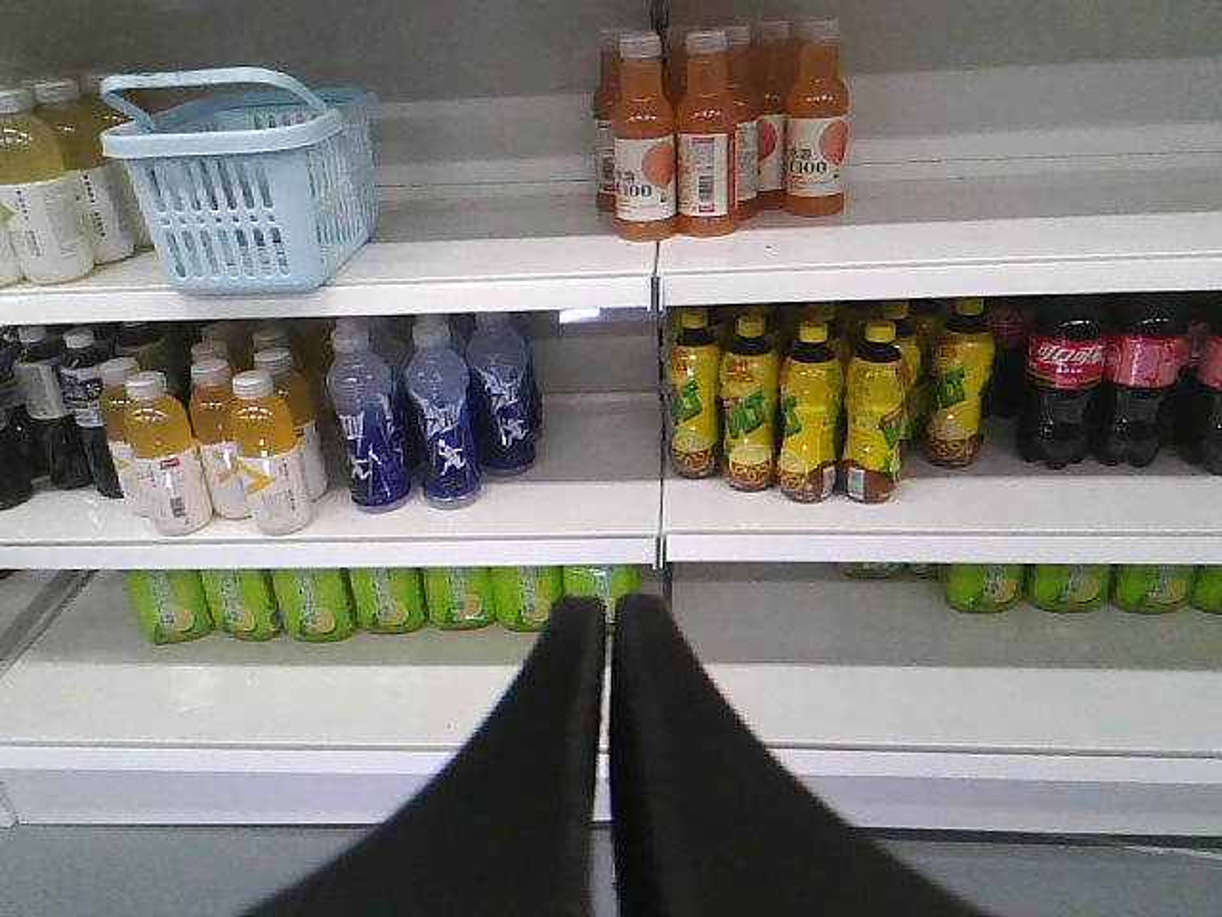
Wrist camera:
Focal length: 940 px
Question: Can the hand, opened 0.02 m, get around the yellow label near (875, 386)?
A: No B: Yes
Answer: A

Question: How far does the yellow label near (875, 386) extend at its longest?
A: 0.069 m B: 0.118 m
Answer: B

